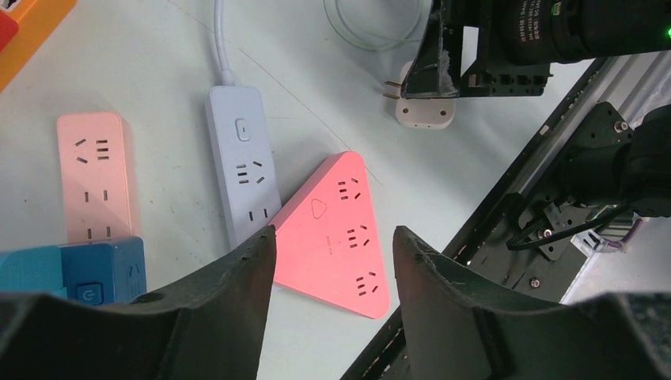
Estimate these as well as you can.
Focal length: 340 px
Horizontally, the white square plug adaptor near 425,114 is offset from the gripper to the right.
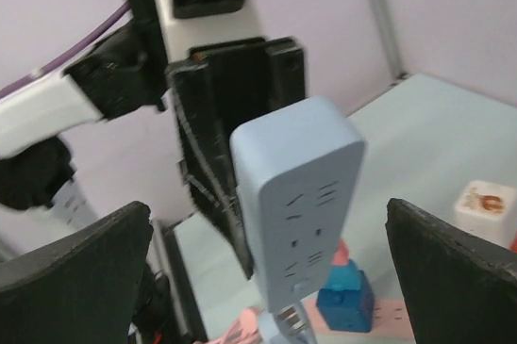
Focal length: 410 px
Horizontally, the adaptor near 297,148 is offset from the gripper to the right.
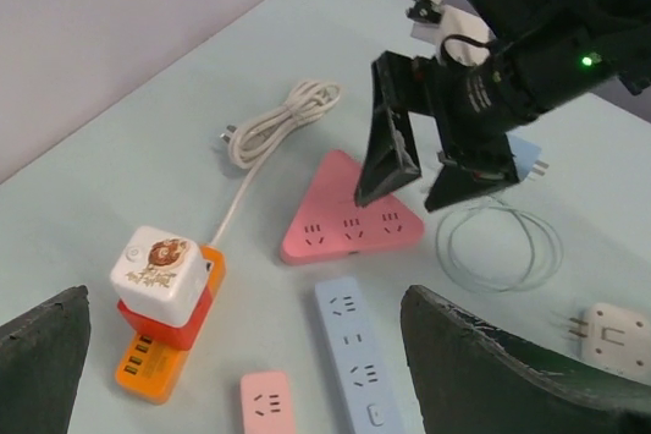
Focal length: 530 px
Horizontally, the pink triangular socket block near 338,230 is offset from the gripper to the right.
